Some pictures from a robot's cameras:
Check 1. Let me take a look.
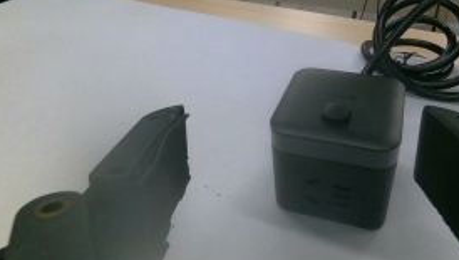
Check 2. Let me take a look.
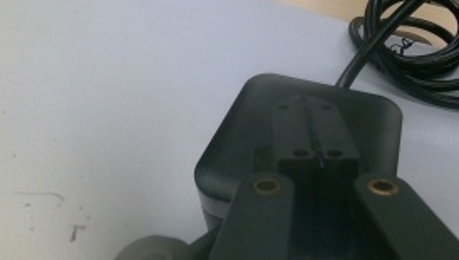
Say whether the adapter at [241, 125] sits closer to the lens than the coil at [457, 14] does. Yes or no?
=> yes
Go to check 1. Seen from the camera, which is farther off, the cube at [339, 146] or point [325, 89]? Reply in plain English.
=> Point [325, 89] lies farther out.
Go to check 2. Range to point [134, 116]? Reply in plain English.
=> Roughly 8.6 inches from the viewpoint.
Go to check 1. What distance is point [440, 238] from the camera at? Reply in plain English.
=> Depth: 6.8 inches.
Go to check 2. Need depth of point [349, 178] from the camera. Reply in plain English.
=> Somewhere near 2.9 inches.
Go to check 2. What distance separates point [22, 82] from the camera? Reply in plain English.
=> Looks like 9.8 inches.
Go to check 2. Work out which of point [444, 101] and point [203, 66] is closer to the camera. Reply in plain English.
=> The nearer one is point [444, 101].
